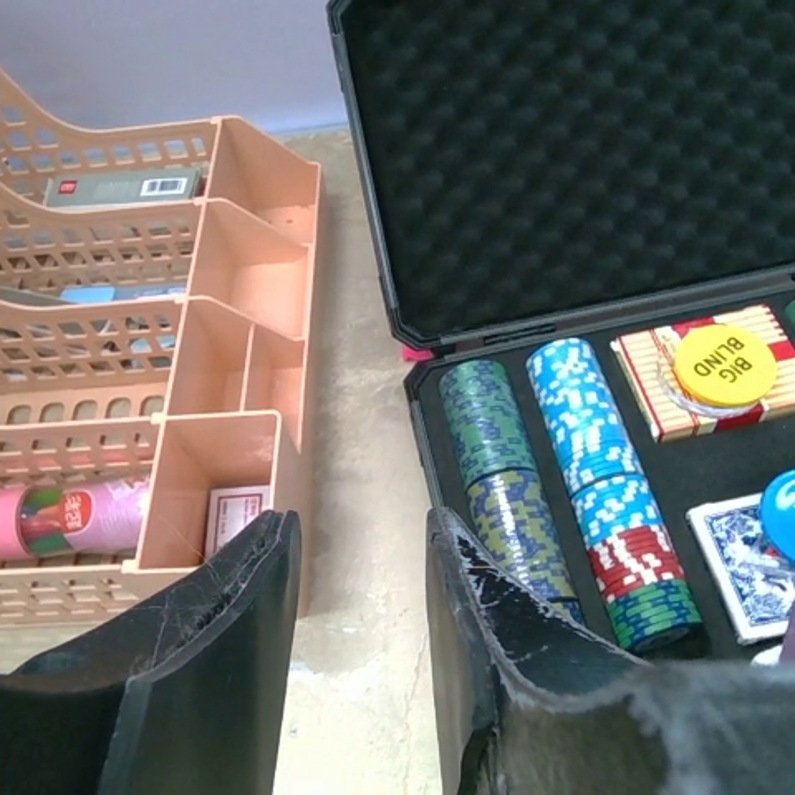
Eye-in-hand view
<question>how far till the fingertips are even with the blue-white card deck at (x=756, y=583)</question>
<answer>Close to 7.7cm.</answer>
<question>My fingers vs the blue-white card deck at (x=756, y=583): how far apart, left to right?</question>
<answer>Looks like 17.2cm right.</answer>
